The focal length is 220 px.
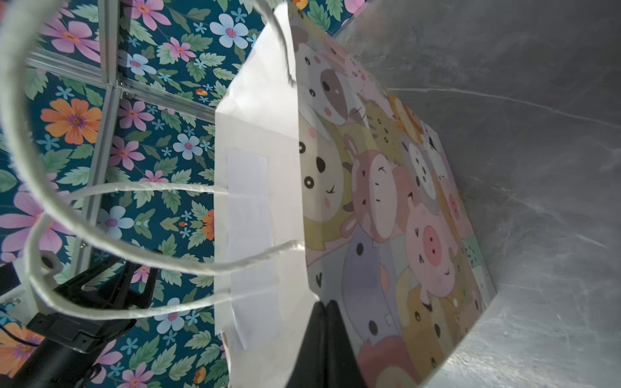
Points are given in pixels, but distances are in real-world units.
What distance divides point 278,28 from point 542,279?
0.325 m

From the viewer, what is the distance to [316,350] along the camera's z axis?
0.063 meters

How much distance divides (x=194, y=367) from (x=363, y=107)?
0.861 m

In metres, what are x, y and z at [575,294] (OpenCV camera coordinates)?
(0.241, 0.097, 0.209)

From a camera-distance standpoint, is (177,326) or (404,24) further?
(177,326)

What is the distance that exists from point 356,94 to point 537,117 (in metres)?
0.235

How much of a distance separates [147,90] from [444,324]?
3.006ft

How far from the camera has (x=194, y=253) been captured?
71.3 centimetres

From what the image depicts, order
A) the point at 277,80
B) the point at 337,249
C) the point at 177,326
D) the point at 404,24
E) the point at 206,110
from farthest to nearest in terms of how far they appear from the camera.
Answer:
the point at 206,110 → the point at 177,326 → the point at 404,24 → the point at 277,80 → the point at 337,249

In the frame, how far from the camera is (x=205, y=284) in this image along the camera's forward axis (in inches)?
28.28

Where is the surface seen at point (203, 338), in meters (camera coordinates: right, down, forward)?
(-0.381, 0.444, 0.682)

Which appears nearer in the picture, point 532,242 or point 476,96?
point 532,242

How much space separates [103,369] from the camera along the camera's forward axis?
0.534 metres

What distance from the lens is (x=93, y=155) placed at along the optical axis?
0.585m

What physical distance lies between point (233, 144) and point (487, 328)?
347 mm

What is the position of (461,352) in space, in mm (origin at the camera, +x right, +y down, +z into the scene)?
(169, 193, 271)

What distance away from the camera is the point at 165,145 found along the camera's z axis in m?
0.718

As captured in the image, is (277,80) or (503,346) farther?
(503,346)

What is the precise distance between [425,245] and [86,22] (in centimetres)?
78.3

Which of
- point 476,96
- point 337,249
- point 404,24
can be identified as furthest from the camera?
point 404,24

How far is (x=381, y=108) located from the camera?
17.9 centimetres

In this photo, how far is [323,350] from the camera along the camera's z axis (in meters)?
0.064

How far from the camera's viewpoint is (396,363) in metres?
0.099
